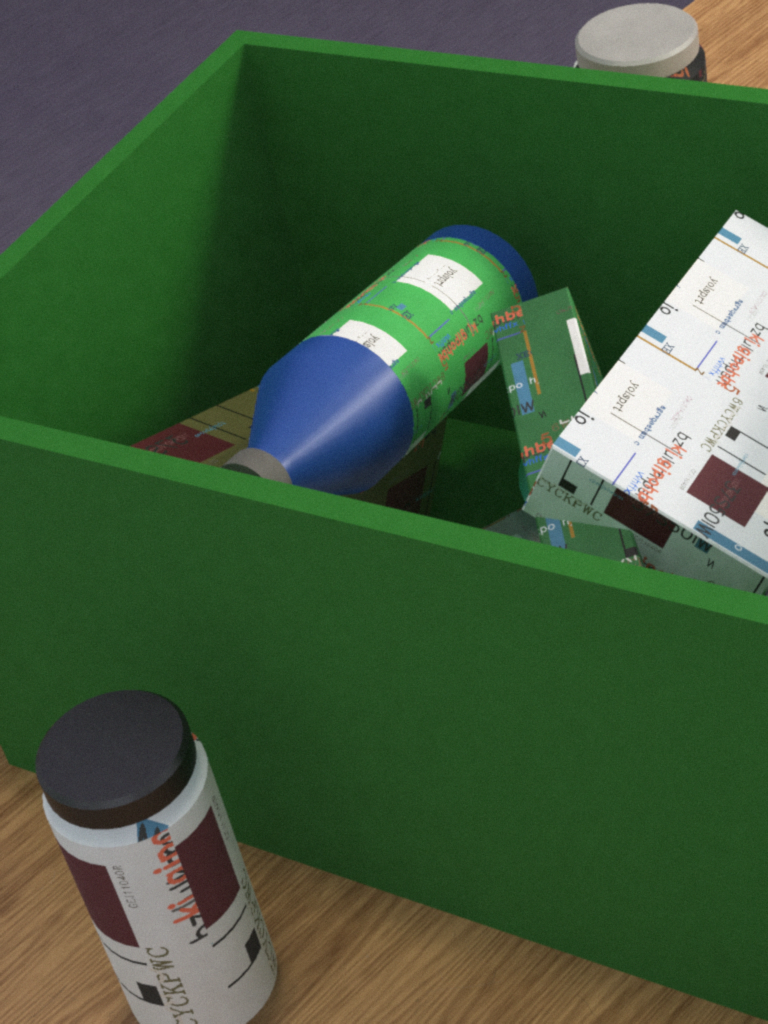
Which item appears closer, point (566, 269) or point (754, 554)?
point (754, 554)

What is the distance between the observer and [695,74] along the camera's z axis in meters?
1.112

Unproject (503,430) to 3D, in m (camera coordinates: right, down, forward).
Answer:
(0.063, -0.043, 1.046)

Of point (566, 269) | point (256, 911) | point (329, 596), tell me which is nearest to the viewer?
point (329, 596)

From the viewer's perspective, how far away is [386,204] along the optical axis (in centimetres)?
98.0

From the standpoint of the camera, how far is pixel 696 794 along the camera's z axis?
2.246 ft

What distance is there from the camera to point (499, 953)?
2.631ft

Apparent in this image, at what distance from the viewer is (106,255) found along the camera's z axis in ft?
2.937

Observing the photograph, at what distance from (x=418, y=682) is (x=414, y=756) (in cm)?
4.6

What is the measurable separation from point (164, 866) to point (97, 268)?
299mm

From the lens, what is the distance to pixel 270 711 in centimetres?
78.5

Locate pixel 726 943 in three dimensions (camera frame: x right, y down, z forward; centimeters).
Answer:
(12.8, 16.1, 73.6)

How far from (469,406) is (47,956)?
0.372 meters

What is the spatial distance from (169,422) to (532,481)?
0.891 feet

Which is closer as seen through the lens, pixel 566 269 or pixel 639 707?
pixel 639 707

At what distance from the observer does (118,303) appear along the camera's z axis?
2.988 ft

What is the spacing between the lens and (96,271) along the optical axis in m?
0.891
